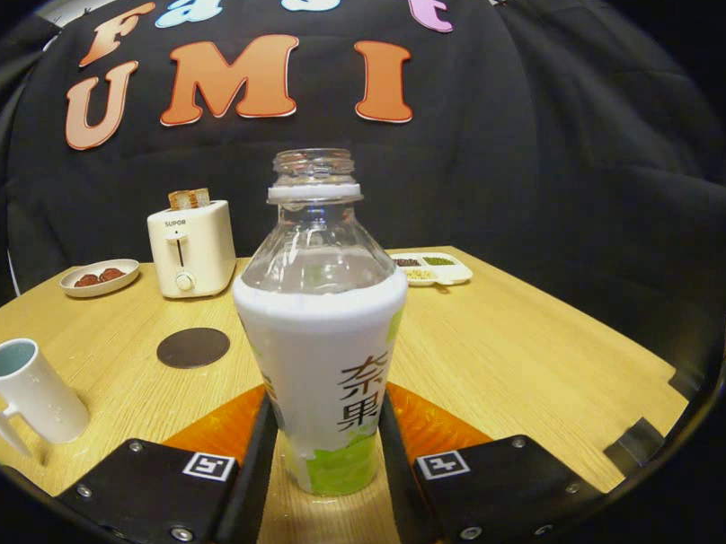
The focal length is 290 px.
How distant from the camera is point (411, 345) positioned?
33.2 cm

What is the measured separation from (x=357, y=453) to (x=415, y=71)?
0.86 m

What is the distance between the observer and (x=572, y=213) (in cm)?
71.9

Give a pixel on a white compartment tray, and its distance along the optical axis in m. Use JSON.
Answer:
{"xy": [433, 268], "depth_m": 0.524}

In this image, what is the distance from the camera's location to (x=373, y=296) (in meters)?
0.08

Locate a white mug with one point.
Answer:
(35, 392)

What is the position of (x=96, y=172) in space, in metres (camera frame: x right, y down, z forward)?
(-0.699, -0.305, 0.497)

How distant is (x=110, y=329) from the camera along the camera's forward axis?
0.29 m

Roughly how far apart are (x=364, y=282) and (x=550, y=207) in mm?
930

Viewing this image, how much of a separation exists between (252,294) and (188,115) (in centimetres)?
71.7

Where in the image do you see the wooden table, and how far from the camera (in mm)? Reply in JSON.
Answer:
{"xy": [536, 352], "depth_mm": 310}

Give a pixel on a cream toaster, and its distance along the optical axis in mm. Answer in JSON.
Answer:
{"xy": [190, 250], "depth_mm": 375}

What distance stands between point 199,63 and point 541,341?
95.0 centimetres

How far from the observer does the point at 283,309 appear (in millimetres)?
77

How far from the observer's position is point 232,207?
0.62 metres

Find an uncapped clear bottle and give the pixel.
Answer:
[321, 352]

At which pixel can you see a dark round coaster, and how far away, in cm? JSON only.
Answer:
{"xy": [192, 347], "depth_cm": 28.5}

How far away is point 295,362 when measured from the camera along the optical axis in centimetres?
8.5

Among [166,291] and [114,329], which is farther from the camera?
[166,291]

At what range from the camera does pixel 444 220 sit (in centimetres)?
76.0

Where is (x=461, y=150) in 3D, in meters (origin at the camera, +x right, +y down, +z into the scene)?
(0.273, -0.368, 0.698)

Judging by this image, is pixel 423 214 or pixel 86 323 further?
pixel 423 214
